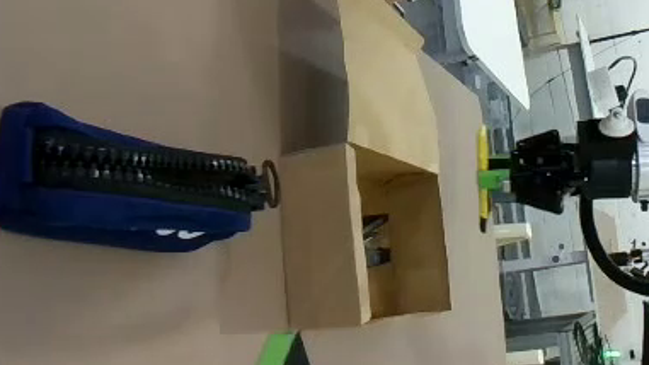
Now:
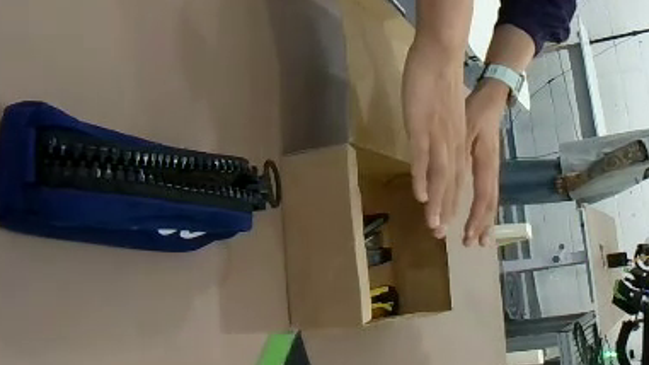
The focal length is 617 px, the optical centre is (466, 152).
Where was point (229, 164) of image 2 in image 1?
[227, 164]
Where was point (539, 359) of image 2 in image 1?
[539, 359]
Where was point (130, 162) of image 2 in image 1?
[128, 163]
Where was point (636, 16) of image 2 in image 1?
[635, 15]
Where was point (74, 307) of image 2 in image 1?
[72, 308]
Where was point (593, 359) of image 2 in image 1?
[593, 358]
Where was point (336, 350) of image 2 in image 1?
[335, 350]
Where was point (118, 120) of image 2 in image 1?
[116, 120]
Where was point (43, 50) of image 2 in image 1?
[41, 50]
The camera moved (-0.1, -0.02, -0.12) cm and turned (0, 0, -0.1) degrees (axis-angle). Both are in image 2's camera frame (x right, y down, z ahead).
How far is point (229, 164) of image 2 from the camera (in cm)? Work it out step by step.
Match in image 1: (227, 164)
Lens distortion: too large to triangulate
Estimated depth ≈ 41.7 cm
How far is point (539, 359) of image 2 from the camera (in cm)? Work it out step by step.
Match in image 1: (539, 359)
Lens distortion: too large to triangulate
Estimated depth ≈ 165.4 cm
